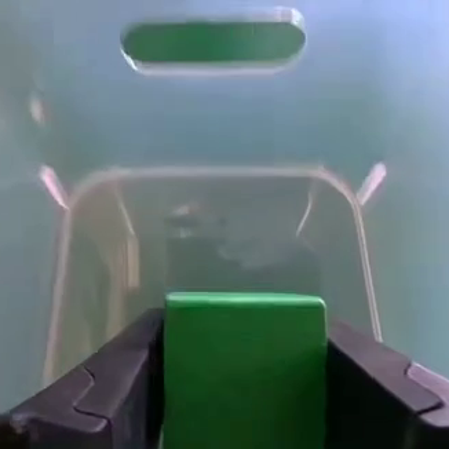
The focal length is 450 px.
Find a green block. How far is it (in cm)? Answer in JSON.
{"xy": [245, 338], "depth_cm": 8.4}
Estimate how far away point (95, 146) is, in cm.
17.7
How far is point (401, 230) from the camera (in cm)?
17.2
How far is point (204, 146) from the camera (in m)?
0.18
